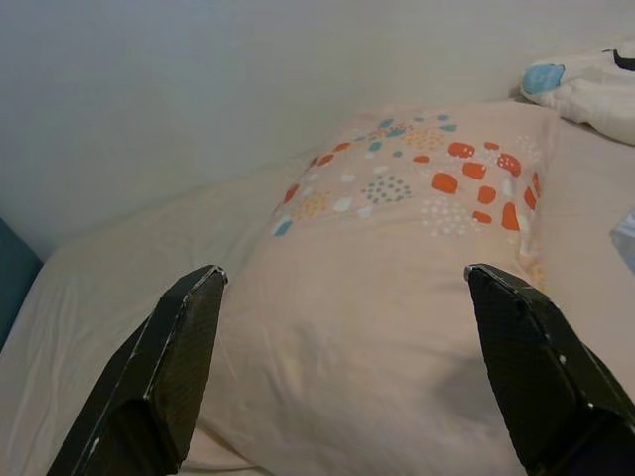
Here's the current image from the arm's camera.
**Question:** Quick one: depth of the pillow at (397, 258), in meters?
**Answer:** 0.380 meters.

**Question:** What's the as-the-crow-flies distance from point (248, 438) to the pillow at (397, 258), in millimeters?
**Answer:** 219 millimeters.

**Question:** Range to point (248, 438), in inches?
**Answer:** 14.9 inches.

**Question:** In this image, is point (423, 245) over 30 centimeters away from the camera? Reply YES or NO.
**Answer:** YES.

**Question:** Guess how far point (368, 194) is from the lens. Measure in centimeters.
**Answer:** 44.9 centimeters.

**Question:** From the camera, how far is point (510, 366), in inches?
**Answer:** 3.4 inches.

